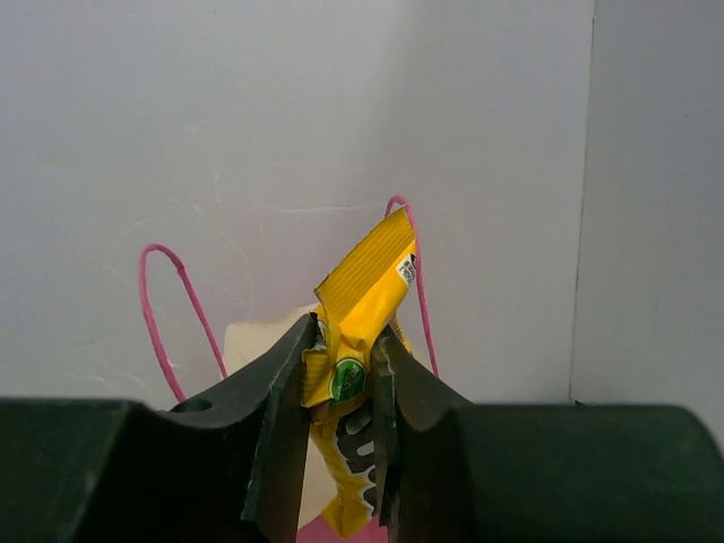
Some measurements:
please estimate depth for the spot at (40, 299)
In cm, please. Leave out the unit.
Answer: 35.7
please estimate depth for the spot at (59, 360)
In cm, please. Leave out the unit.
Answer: 37.5
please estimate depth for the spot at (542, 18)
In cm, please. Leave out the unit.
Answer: 45.6
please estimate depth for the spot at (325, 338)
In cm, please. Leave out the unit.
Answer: 12.8
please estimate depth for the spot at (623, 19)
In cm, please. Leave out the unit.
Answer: 45.3
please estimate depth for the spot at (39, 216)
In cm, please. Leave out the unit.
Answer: 34.1
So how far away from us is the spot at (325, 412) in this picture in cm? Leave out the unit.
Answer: 11.9
